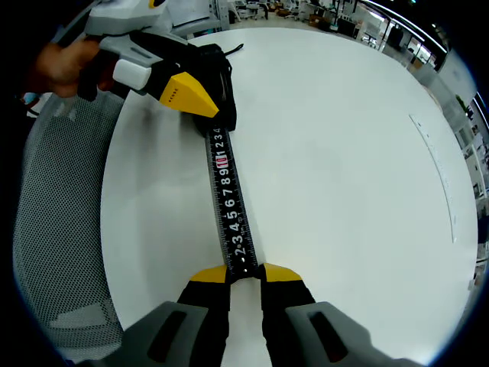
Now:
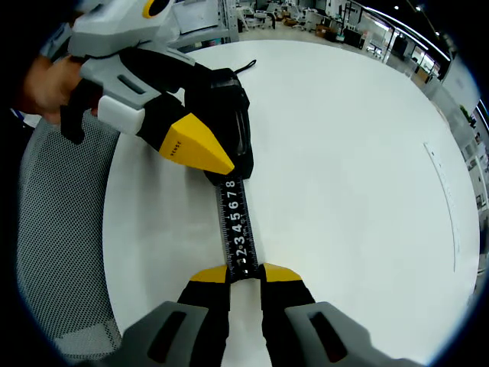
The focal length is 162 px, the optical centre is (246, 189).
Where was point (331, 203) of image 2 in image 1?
[313, 152]
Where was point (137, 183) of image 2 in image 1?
[136, 149]
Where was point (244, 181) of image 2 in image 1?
[231, 135]
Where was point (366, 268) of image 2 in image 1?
[355, 216]
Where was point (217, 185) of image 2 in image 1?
[206, 136]
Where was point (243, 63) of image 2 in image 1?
[232, 46]
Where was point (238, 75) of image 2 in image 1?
[227, 56]
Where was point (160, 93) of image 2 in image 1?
[162, 59]
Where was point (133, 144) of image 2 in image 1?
[133, 116]
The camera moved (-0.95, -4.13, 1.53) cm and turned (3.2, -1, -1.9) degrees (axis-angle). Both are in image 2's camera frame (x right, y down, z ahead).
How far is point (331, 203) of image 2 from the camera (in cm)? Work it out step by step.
In image 1: (313, 152)
Lens distortion: too large to triangulate
Estimated depth ~ 14.1 cm
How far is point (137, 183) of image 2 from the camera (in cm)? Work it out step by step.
In image 1: (136, 149)
Lens distortion: too large to triangulate
Estimated depth ~ 16.1 cm
